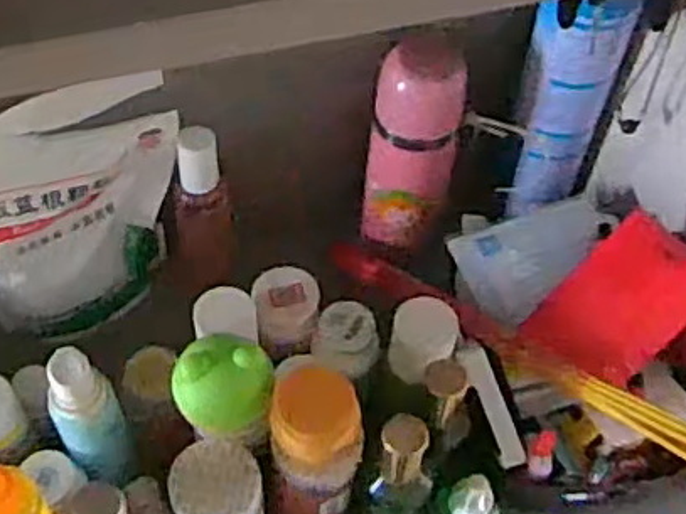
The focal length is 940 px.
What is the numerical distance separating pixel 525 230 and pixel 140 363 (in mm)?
303

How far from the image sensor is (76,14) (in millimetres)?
662

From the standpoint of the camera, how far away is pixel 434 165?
29.37 inches

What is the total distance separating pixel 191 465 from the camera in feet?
1.944

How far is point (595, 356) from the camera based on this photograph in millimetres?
655

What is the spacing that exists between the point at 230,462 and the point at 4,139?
0.279m

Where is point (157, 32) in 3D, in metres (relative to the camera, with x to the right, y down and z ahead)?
(-0.137, -0.166, 0.689)

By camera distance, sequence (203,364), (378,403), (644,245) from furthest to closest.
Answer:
(378,403), (644,245), (203,364)

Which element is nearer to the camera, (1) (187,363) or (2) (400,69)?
(1) (187,363)

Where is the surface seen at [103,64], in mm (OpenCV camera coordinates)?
(-175, -141, 678)

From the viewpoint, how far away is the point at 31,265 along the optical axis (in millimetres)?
708

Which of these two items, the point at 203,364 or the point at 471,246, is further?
the point at 471,246

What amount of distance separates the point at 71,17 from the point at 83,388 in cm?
26.9

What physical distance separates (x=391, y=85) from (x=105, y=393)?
302 mm

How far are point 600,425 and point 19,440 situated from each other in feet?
1.351

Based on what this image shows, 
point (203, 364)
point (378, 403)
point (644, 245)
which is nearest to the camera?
point (203, 364)

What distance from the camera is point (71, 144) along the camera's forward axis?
2.208ft

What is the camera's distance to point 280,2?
0.703 metres

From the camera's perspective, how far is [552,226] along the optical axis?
744 millimetres

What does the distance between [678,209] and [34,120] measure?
1.499 feet

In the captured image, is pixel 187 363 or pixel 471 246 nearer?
pixel 187 363

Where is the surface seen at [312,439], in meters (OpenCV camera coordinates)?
(-0.019, 0.113, 0.581)

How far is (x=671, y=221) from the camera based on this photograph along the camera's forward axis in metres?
0.701
